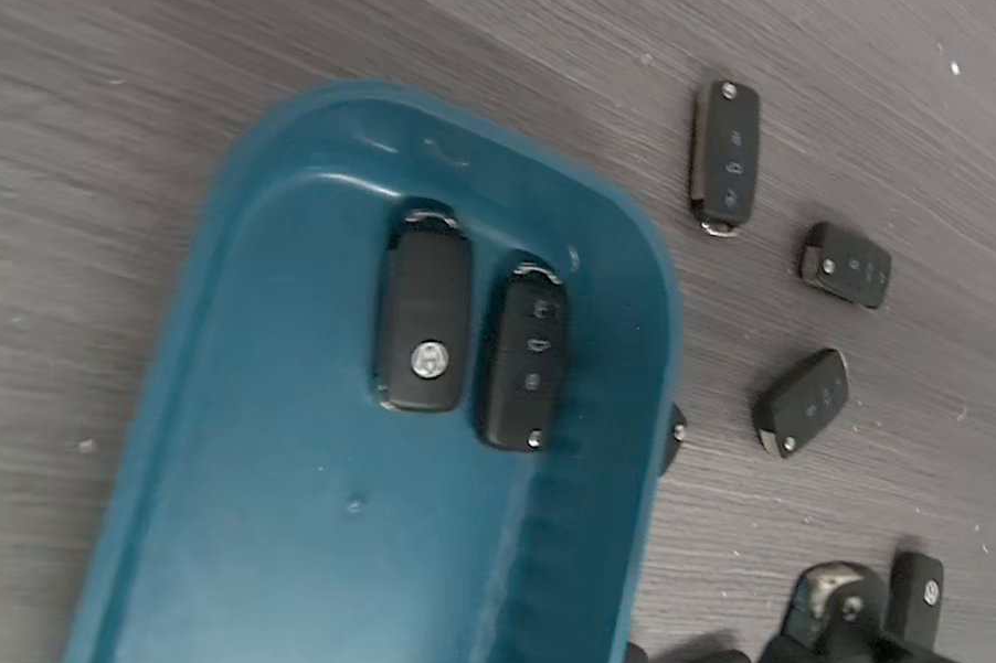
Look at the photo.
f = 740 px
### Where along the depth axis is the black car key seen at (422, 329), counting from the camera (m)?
Around 0.265 m

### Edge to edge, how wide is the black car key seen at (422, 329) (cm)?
Around 3.3 cm

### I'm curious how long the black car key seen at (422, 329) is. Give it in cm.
Around 6.9 cm

